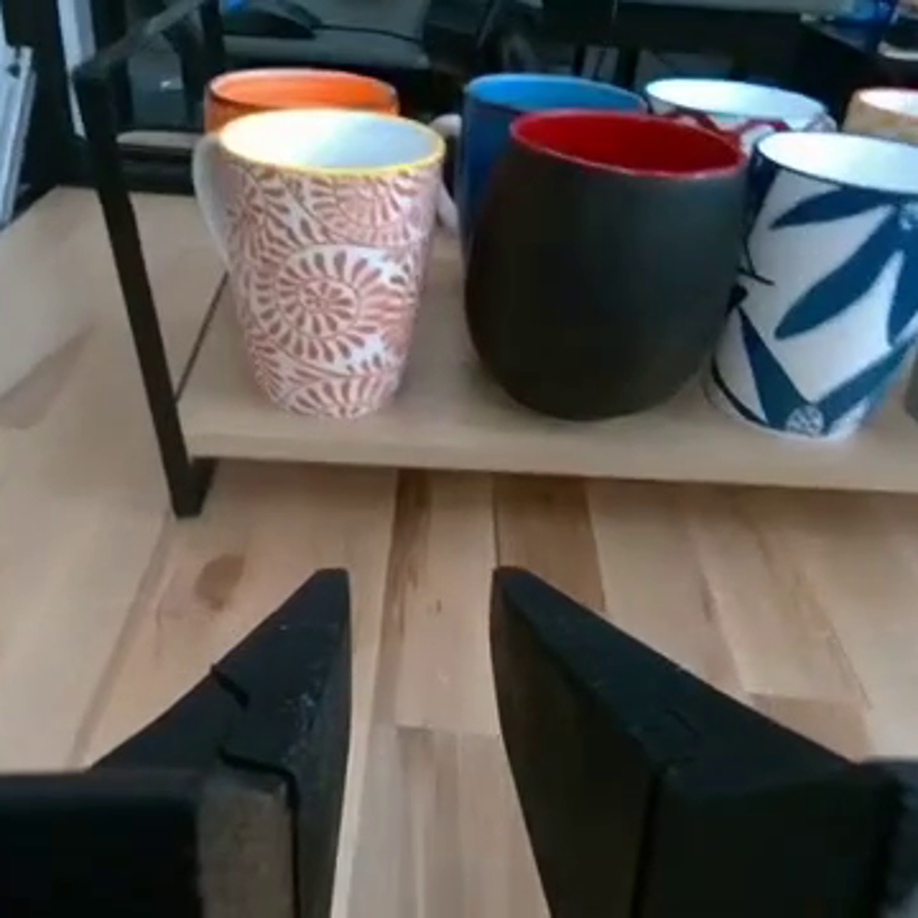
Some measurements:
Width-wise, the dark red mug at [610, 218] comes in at 98 millimetres.
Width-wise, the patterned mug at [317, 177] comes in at 76 millimetres.
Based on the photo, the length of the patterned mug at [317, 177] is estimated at 119 millimetres.
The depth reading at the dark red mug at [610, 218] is 281 millimetres.
